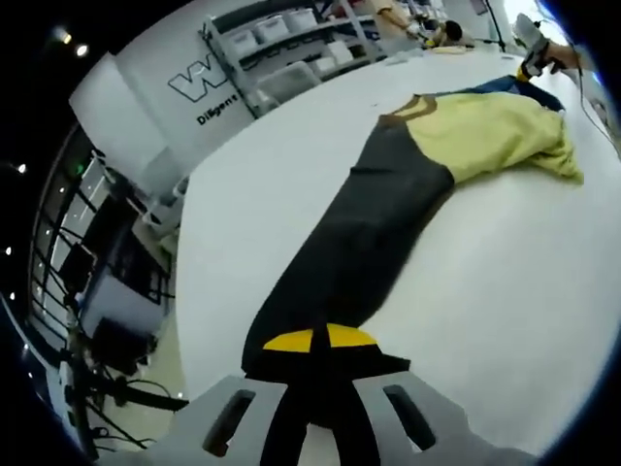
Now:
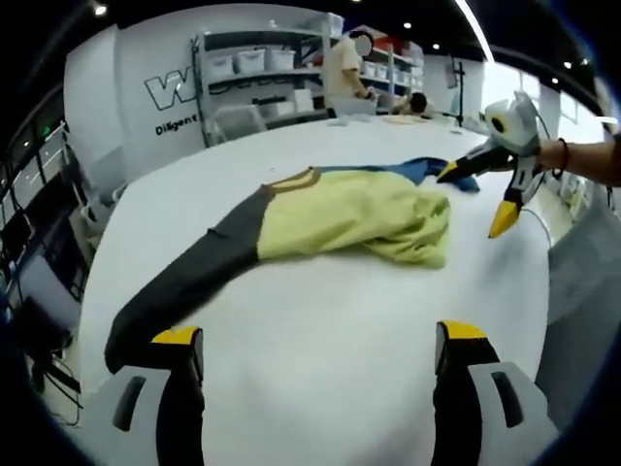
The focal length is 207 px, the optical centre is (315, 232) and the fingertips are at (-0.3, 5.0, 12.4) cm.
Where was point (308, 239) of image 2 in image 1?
[493, 154]
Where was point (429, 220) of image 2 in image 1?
[564, 134]
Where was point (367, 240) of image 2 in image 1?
[534, 154]
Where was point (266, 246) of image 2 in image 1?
[455, 166]
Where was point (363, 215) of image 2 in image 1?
[522, 128]
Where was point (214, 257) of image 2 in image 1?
[394, 194]
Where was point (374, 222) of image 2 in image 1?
[536, 135]
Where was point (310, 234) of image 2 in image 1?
[490, 150]
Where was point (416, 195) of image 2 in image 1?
[544, 110]
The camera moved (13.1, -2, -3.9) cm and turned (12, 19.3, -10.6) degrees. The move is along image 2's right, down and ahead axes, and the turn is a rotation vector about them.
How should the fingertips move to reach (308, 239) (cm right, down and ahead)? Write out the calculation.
Same point in image 1: (493, 154)
Lens distortion: too large to triangulate
Depth by eye ≈ 23.4 cm
Right of the camera = (x - centre x) * depth / focal length = (308 - 315) * 23.4 / 207 = -0.8 cm
Down from the camera = (y - centre y) * depth / focal length = (239 - 232) * 23.4 / 207 = 0.8 cm
Offset = (right, down, depth) - fingertips = (-0.8, 0.8, 23.4) - (-0.3, 5.0, 12.4) = (-0.5, -4.2, 11.0) cm
Between the fingers? no
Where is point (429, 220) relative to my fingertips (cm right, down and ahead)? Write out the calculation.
Same point in image 1: (564, 134)
Lens distortion: too large to triangulate
Depth by eye ≈ 22.4 cm
Right of the camera ≈ 13.9 cm
Down from the camera ≈ -1.4 cm
Offset = (right, down, depth) - fingertips = (13.9, -1.4, 22.4) - (-0.3, 5.0, 12.4) = (14.2, -6.4, 10.0) cm
Between the fingers? no
